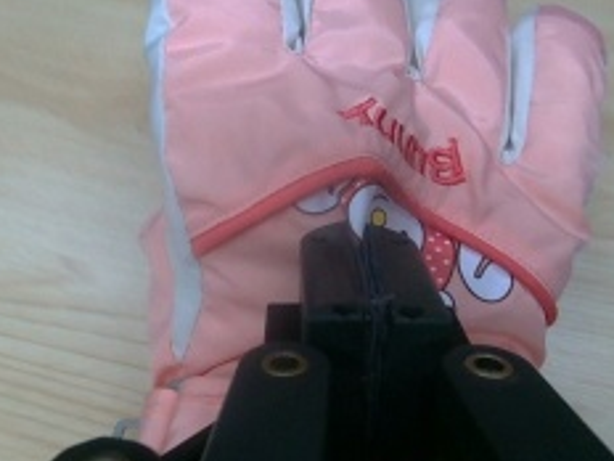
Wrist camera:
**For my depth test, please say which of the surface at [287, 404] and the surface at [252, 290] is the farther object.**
The surface at [252, 290]

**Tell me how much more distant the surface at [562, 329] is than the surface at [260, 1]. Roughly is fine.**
Approximately 0.03 m

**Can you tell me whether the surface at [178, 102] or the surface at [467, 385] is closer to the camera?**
The surface at [467, 385]

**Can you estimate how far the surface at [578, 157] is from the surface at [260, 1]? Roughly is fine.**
Approximately 0.08 m

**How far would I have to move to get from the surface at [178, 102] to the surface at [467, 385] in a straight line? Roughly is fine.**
Approximately 0.08 m

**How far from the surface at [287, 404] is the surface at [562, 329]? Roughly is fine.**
Approximately 0.12 m

